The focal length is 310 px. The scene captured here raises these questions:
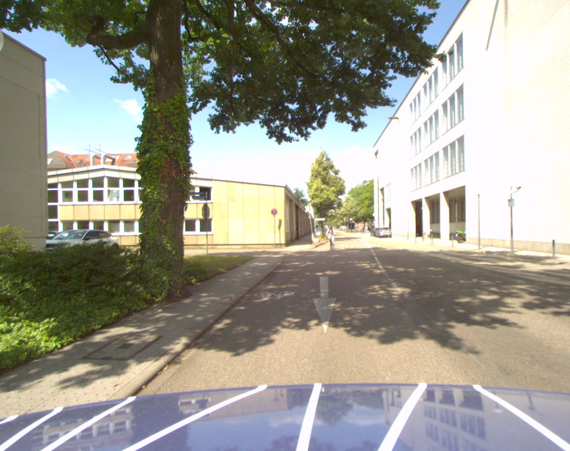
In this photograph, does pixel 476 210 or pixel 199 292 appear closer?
pixel 199 292

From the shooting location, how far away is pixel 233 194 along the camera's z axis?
2496cm

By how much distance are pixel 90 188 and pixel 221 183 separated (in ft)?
34.3

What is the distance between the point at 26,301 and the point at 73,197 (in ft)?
82.1

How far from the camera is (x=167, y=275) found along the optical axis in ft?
21.0

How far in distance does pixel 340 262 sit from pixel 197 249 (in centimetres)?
1403

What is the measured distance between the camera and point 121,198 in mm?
26238

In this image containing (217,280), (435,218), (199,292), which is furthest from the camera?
(435,218)

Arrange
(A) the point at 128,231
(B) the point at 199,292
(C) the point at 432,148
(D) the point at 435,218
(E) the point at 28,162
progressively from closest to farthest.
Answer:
(B) the point at 199,292 → (E) the point at 28,162 → (A) the point at 128,231 → (C) the point at 432,148 → (D) the point at 435,218

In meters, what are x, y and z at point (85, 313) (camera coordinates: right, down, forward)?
(-3.10, 1.40, 5.29)

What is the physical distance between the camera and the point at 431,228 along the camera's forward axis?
33063 millimetres

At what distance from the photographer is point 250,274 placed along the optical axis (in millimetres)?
11110

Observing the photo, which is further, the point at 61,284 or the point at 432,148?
the point at 432,148

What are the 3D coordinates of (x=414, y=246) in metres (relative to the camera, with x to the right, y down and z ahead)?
(9.61, 1.54, 21.88)

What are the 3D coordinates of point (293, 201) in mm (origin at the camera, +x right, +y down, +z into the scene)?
(1122, -2425, 32104)

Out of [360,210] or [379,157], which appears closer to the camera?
[379,157]

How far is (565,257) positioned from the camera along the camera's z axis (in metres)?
12.5

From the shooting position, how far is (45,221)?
41.8 ft

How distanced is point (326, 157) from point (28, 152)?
104 feet

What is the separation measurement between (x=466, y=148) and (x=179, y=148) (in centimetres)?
2411

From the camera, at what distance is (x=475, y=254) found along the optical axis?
15805 millimetres

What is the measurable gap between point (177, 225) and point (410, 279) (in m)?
6.30

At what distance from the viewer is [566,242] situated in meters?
13.3
